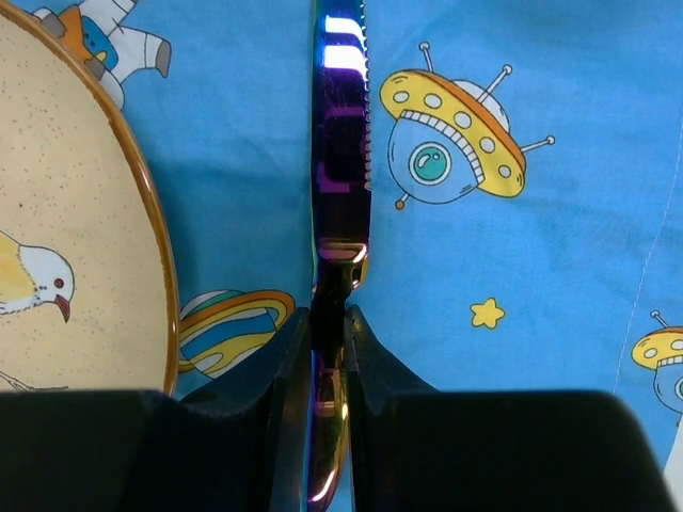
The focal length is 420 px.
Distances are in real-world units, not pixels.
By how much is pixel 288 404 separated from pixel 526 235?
109 millimetres

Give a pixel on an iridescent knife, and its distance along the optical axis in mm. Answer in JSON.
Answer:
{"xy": [342, 160], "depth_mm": 130}

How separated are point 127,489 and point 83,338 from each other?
14.7 cm

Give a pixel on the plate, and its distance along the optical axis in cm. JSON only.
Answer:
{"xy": [64, 236], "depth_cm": 14.6}

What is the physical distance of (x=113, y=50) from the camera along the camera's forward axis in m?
0.14

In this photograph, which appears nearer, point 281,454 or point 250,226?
point 281,454

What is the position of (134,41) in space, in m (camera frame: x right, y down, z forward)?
(-0.068, -0.071, 0.136)

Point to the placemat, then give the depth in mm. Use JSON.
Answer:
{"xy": [555, 289], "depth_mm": 156}

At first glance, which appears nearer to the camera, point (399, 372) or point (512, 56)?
point (399, 372)

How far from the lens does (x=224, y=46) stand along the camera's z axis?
136 mm

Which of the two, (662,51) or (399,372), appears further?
(662,51)

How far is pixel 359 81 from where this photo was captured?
0.417 feet

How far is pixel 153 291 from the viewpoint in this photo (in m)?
0.14

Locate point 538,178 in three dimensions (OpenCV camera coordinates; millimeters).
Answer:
(67, -28, 145)

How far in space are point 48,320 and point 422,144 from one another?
0.488 ft

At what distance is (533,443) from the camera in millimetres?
31

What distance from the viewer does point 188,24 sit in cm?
13.4

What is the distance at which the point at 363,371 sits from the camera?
0.09 metres

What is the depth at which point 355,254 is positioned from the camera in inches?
5.38

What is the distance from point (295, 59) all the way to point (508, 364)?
135mm
